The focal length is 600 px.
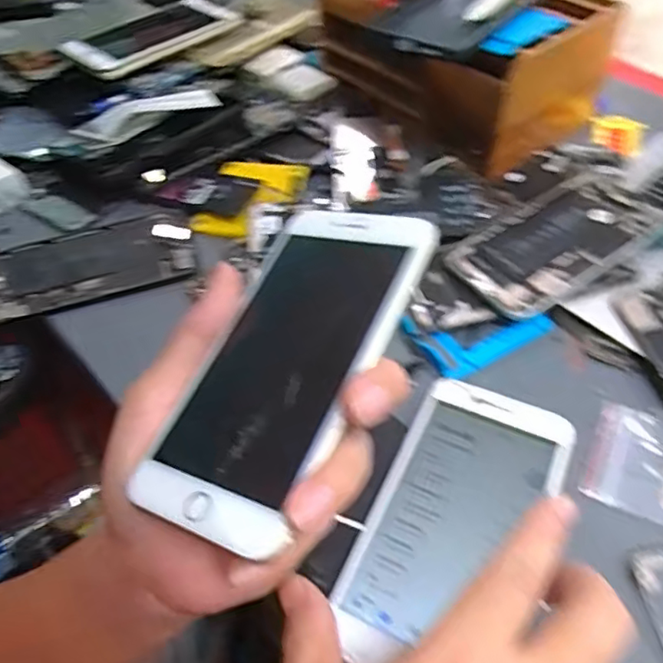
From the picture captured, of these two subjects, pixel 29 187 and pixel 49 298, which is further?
pixel 29 187

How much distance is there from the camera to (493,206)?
45.2 cm

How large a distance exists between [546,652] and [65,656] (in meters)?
0.221

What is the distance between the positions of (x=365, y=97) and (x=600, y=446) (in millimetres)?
342

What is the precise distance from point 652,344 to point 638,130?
251 mm

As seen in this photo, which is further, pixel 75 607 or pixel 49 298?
pixel 49 298

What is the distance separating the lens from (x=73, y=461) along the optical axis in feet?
3.237

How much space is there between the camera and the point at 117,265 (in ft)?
1.434

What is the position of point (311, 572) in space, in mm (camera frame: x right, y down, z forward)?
(-9, 111, 278)

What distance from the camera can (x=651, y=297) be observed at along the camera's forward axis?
380 millimetres

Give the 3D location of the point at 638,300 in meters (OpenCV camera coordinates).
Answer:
(0.193, -0.019, 0.378)

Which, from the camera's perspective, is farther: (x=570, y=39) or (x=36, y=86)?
(x=36, y=86)

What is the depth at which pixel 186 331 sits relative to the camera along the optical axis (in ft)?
0.848

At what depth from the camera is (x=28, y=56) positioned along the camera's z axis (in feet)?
1.808

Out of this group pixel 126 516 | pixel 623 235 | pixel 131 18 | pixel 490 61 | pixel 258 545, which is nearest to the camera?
pixel 258 545

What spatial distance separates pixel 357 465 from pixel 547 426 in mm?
139

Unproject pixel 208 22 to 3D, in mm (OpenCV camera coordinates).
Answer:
(-116, -290, 575)

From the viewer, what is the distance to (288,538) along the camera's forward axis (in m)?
0.203

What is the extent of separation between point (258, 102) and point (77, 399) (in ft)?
1.852

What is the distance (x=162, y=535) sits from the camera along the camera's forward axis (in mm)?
246

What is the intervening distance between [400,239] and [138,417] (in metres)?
0.133

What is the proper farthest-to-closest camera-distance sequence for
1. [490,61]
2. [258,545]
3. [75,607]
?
1. [490,61]
2. [75,607]
3. [258,545]

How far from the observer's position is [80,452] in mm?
979
